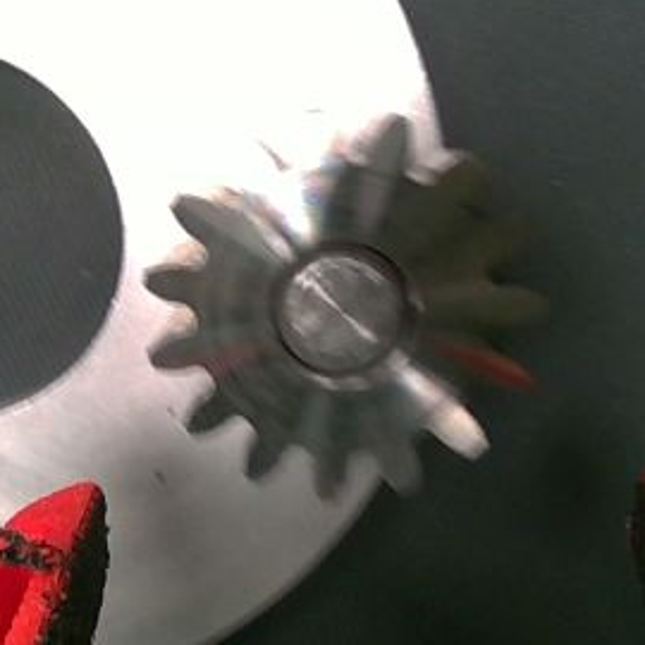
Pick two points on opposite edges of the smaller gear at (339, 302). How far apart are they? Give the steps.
Physical size ≈ 3.7 cm
Endpoints: (290, 174), (411, 491)
Size in the image = √((411 - 290)² + (491 - 174)²) = 339 px
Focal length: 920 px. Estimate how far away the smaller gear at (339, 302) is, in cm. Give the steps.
Depth = focal length × physical size / size in the image = 920 × 3.7 / 339 = 10.0 cm
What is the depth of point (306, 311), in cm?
9.5
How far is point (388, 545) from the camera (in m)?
0.132
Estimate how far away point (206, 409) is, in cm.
10.0
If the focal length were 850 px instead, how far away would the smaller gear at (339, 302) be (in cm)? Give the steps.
Depth = focal length × physical size / size in the image = 850 × 3.7 / 339 = 9.3 cm
